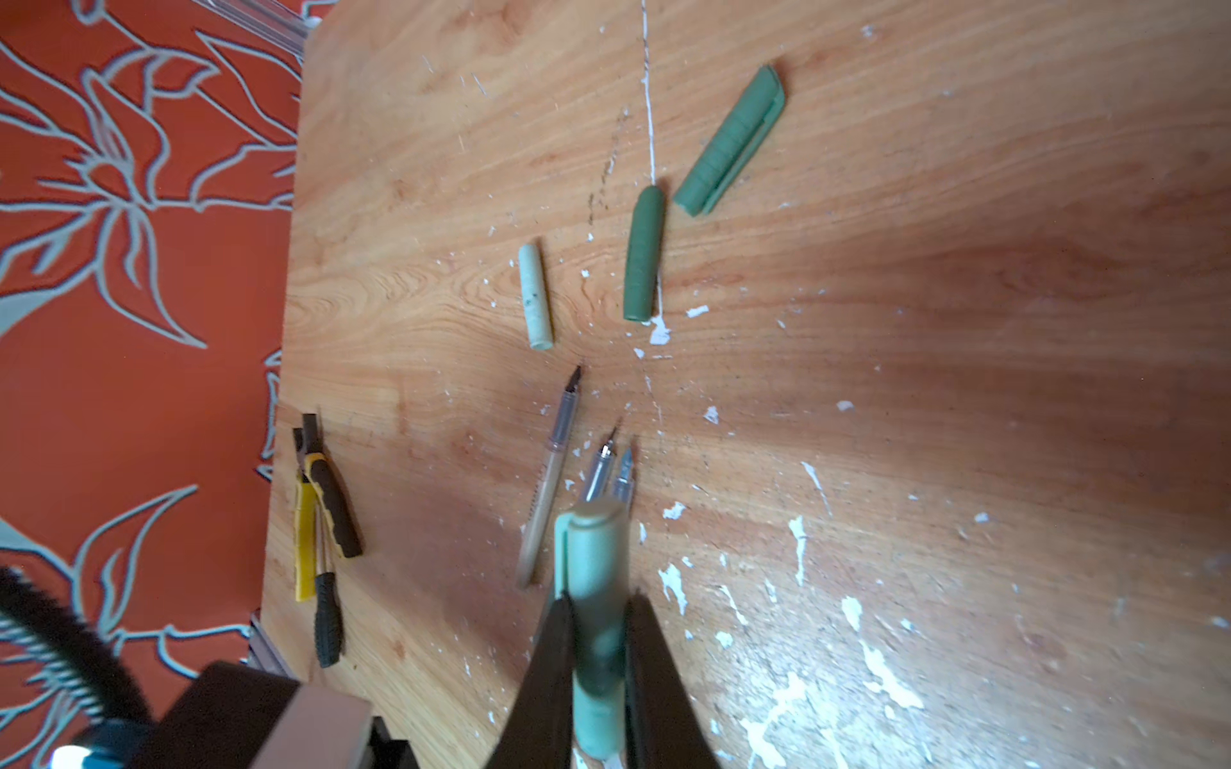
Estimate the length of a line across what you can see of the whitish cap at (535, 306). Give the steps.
Real span: about 6.1 cm
Edge pixels: (527, 243), (542, 350)
Span in pixels = sqrt((542 - 527)^2 + (350 - 243)^2) = 108 px
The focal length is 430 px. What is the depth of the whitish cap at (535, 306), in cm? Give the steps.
Distance = focal length * real span / span in pixels = 430 * 6.1 / 108 = 24.3 cm
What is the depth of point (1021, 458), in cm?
12.5
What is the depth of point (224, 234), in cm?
54.8
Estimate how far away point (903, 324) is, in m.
0.14
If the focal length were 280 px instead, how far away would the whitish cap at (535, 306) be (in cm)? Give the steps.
Distance = focal length * real span / span in pixels = 280 * 6.1 / 108 = 15.8 cm
